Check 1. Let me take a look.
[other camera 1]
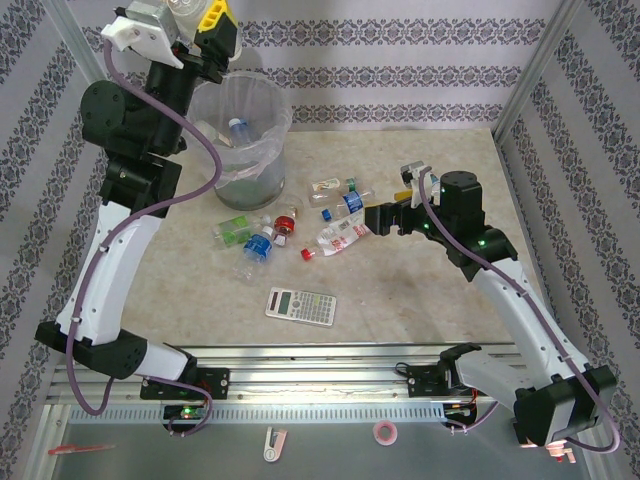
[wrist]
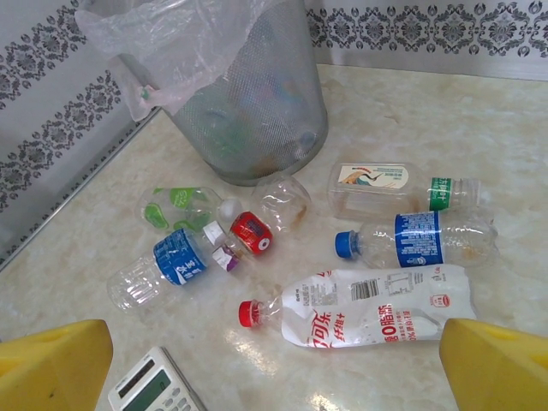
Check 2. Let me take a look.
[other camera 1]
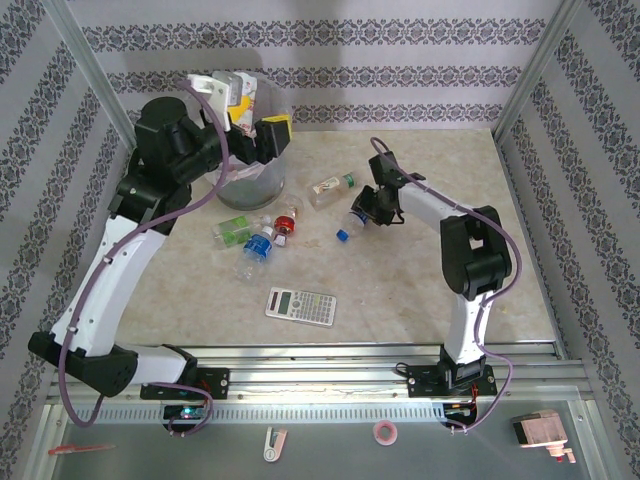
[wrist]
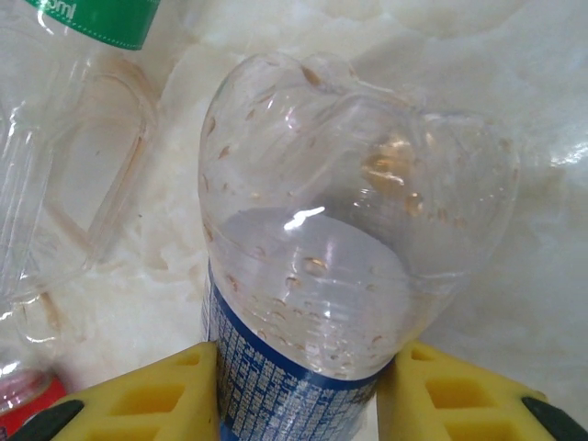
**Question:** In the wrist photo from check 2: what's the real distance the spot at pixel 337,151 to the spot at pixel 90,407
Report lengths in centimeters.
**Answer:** Around 8.9 cm.

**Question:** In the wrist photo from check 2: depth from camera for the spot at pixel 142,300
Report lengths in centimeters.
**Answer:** Around 18.0 cm.

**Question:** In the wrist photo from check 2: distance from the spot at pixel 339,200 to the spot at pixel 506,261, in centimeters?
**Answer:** Around 5.4 cm.

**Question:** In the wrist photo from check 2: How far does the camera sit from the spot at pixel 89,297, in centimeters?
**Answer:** Around 19.8 cm.

